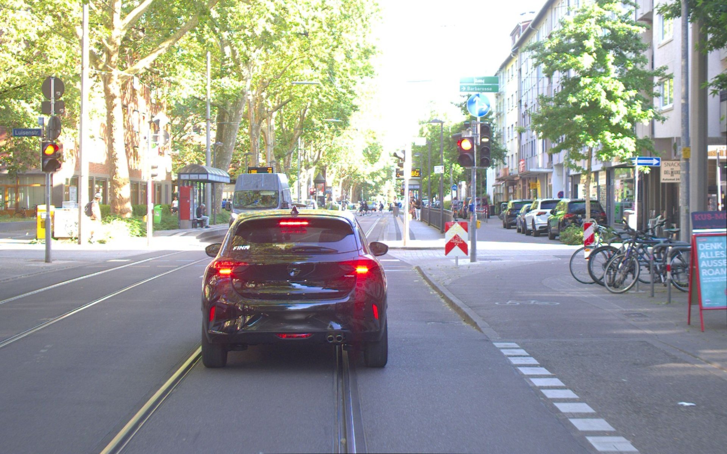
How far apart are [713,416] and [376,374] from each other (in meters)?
3.12

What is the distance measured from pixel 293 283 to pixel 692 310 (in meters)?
8.05

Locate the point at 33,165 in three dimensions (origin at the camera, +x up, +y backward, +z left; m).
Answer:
(3.07, -70.15, 17.70)

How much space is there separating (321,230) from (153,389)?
2084mm

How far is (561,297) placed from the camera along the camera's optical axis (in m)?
19.3

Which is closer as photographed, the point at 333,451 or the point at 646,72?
the point at 333,451

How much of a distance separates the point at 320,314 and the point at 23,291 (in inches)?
479

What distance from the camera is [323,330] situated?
11033 millimetres

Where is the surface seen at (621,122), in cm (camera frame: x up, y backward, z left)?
(351, -4607, -923)

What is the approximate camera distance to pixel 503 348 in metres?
13.5

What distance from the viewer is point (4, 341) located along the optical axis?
14175 millimetres

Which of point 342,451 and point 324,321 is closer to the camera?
point 342,451

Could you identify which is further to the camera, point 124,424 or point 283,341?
point 283,341

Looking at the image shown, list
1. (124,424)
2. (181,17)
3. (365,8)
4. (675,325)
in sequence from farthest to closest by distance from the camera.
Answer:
1. (365,8)
2. (181,17)
3. (675,325)
4. (124,424)

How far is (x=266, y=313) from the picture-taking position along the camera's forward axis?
36.1 feet

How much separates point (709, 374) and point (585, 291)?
936cm

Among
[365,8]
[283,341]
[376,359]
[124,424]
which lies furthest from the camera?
[365,8]

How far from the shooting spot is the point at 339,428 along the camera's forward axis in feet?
28.9

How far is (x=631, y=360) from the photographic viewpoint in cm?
1266

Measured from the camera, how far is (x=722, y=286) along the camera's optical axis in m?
15.1

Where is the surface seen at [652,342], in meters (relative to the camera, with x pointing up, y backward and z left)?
(-1.31, -14.25, -3.21)

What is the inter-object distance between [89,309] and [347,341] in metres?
8.06

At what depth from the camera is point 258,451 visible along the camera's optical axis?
792 centimetres
